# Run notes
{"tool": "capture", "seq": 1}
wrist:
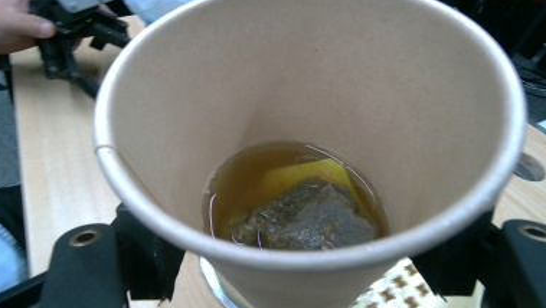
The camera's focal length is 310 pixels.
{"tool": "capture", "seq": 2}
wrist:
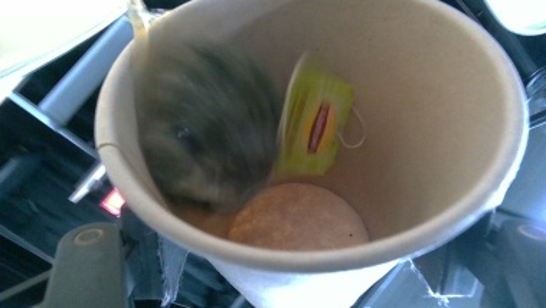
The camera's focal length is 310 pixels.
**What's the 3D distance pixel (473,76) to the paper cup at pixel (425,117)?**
Approximately 0.019m.

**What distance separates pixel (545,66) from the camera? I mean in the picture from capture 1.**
The depth is 1.737m.

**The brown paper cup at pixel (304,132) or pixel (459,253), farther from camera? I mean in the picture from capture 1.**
The brown paper cup at pixel (304,132), I'd say.

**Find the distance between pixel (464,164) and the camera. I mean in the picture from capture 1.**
Approximately 0.070m.

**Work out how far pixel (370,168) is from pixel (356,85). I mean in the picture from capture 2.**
About 0.037m.

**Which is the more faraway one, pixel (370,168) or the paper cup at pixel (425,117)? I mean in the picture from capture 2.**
Pixel (370,168) lies farther out.

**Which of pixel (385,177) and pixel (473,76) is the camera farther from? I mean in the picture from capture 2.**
It's pixel (385,177).

